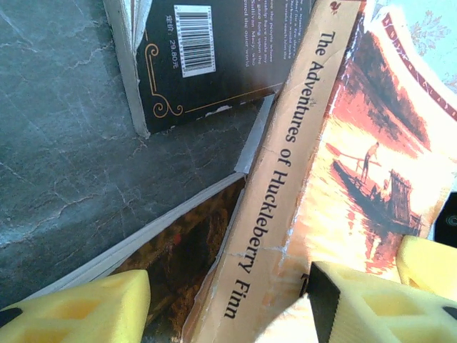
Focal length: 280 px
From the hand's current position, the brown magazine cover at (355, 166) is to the right.
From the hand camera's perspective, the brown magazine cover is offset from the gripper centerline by 2.9 cm up.
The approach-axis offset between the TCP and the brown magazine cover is 2.6 cm.
